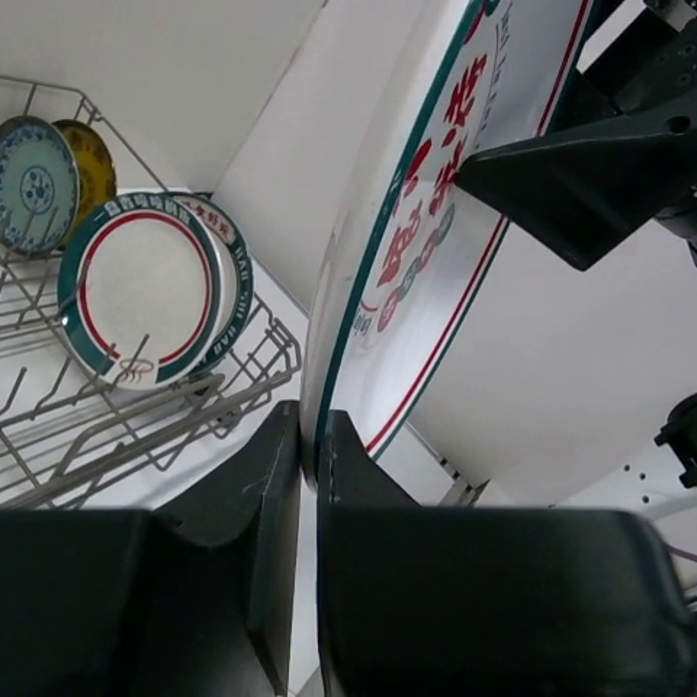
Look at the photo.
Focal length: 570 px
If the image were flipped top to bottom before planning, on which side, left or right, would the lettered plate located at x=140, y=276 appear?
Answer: left
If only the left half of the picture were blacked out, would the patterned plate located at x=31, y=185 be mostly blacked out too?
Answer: yes
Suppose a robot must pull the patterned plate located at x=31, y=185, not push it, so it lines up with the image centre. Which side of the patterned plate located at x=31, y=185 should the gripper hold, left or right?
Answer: right
